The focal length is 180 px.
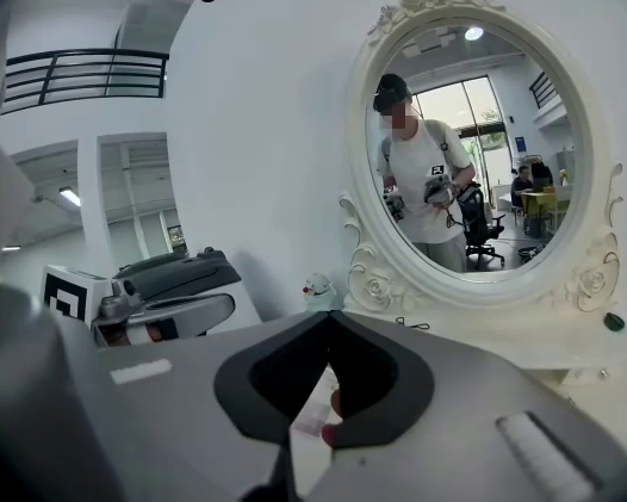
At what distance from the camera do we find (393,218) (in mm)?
364

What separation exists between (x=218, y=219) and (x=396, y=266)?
96.0cm

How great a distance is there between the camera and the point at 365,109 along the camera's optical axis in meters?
0.304

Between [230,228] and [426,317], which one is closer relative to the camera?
[426,317]

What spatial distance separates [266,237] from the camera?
72.4cm

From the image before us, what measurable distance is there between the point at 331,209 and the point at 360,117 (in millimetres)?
247

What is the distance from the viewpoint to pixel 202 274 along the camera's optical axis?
0.555 metres

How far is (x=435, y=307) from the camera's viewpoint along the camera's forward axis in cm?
36.0

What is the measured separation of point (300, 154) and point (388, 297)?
46.3 cm

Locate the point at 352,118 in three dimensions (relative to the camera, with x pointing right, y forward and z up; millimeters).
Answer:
(79, 318, 283)

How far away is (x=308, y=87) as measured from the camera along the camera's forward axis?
382 millimetres

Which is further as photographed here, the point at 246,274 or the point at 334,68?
the point at 246,274

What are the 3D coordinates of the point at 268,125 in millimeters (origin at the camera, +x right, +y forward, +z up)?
(-160, 514, 413)

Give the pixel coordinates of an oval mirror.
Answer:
(480, 154)

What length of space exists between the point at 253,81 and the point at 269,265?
735 mm

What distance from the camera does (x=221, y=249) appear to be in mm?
1077

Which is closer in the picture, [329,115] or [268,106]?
[329,115]

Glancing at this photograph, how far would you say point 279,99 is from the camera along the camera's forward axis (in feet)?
1.478
